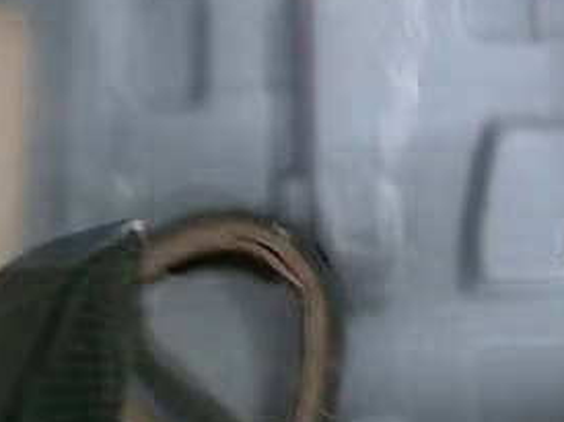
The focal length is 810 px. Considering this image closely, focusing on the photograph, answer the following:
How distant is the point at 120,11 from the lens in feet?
0.434

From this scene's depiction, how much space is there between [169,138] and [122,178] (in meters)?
0.010

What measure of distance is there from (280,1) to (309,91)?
1.7 cm

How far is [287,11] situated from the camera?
0.447ft

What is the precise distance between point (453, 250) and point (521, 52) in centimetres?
3.9

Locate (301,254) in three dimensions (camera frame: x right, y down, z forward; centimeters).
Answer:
(0.3, 0.6, 12.4)

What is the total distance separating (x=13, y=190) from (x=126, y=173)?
0.019 metres

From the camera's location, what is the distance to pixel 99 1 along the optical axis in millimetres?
131

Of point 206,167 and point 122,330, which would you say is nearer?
point 122,330

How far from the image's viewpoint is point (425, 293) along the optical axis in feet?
0.431

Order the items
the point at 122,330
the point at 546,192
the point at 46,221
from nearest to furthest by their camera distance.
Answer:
the point at 122,330, the point at 46,221, the point at 546,192

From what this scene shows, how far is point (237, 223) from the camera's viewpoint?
12.5 cm

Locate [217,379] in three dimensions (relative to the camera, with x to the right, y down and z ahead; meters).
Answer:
(-0.010, 0.025, 0.122)

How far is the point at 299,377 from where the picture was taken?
0.405ft

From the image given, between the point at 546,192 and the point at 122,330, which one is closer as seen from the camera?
the point at 122,330

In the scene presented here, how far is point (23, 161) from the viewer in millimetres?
129

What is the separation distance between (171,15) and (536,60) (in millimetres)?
65

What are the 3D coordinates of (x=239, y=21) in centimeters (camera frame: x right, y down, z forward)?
(-0.7, -3.2, 13.5)

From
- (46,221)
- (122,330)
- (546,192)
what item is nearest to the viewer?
(122,330)

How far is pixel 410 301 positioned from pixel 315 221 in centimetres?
2.0

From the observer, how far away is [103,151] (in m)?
0.126

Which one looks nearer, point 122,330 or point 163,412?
point 122,330

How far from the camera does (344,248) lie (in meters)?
0.129
